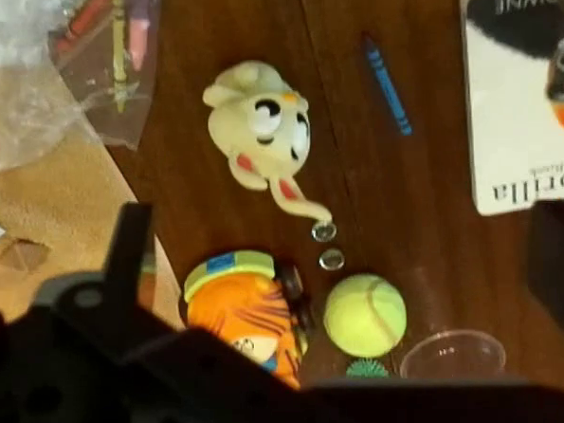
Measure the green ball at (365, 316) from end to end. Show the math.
Actual size ≈ 6.1 cm
Edges: (335, 286), (394, 345)
Size in pixels = √((394 - 335)² + (345 - 286)²) = 83 px
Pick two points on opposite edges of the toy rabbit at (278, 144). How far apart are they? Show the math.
Actual size ≈ 4.7 cm
Edges: (226, 156), (309, 138)
Size in pixels = √((309 - 226)² + (156 - 138)²) = 85 px
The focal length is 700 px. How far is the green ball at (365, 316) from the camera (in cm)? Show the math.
Distance from the camera = focal length × actual size / size in pixels = 700 × 6.1 / 83 = 51.4 cm
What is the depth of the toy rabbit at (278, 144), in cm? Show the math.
Distance from the camera = focal length × actual size / size in pixels = 700 × 4.7 / 85 = 38.7 cm
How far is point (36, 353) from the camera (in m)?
0.111
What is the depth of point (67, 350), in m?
0.111
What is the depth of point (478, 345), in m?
0.618
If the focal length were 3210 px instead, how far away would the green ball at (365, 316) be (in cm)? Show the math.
Distance from the camera = focal length × actual size / size in pixels = 3210 × 6.1 / 83 = 235.9 cm
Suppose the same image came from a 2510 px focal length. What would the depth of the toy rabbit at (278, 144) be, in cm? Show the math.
Distance from the camera = focal length × actual size / size in pixels = 2510 × 4.7 / 85 = 138.8 cm
